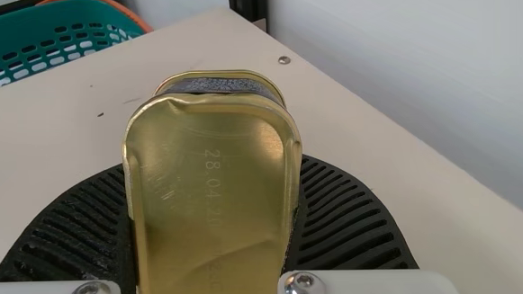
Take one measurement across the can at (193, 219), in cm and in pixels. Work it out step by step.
Real size ≈ 4.3 cm
Edge pixels: (132, 221), (293, 217)
Size in the image = √((293 − 132)² + (221 − 217)²) = 161 px
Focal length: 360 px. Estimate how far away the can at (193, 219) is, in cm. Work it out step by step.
Distance = focal length × real size ÷ size in the image = 360 × 4.3 ÷ 161 = 9.6 cm
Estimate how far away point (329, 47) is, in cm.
44.1
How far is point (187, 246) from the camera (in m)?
0.10
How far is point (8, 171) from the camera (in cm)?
32.9
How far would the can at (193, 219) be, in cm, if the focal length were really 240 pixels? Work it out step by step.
Distance = focal length × real size ÷ size in the image = 240 × 4.3 ÷ 161 = 6.4 cm
